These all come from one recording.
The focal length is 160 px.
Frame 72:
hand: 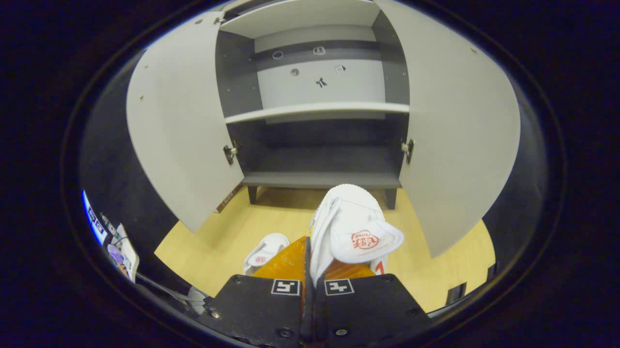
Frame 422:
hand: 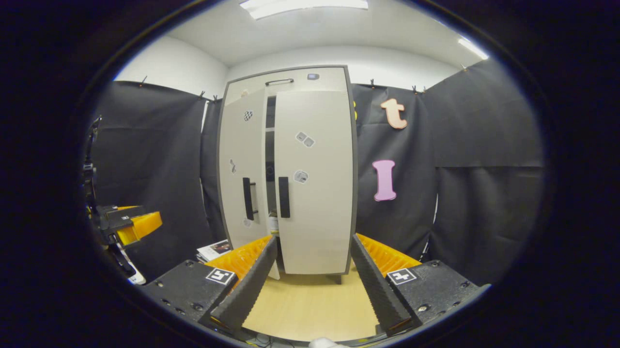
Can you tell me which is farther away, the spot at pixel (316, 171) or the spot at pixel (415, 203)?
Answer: the spot at pixel (415, 203)
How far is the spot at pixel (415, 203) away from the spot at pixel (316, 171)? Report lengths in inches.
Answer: 36.7 inches
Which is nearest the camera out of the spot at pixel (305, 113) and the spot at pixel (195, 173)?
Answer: the spot at pixel (305, 113)
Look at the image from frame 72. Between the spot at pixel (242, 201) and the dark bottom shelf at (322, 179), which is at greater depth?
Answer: the spot at pixel (242, 201)
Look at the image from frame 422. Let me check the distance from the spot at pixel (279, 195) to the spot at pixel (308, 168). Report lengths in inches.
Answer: 5.0 inches
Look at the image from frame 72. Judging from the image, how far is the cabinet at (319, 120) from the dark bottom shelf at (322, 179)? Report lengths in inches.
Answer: 13.0 inches
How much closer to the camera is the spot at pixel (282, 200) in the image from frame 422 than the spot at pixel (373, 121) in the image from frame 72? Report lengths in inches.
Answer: 4.1 inches
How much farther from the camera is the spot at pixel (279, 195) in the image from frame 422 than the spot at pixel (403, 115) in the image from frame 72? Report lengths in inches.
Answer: 5.6 inches
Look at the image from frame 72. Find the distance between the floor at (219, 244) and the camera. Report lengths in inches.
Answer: 14.4 inches
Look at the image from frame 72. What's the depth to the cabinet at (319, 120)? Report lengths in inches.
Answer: 23.6 inches
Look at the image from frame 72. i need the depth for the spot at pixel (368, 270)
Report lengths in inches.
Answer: 3.3 inches
